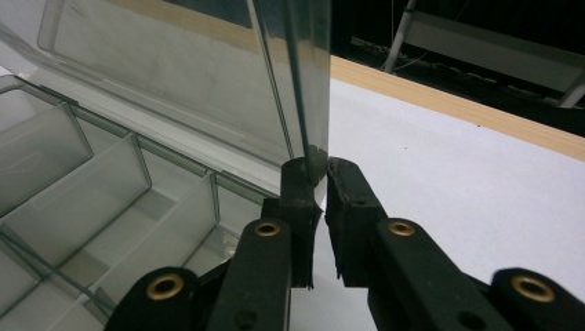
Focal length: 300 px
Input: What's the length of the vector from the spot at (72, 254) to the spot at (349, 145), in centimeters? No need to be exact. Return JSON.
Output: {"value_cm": 18}
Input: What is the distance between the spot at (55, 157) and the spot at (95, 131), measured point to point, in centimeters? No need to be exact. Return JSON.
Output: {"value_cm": 3}
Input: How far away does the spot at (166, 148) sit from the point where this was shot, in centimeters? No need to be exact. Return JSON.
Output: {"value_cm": 14}
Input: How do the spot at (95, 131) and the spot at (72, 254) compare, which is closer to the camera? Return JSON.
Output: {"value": "spot at (72, 254)"}
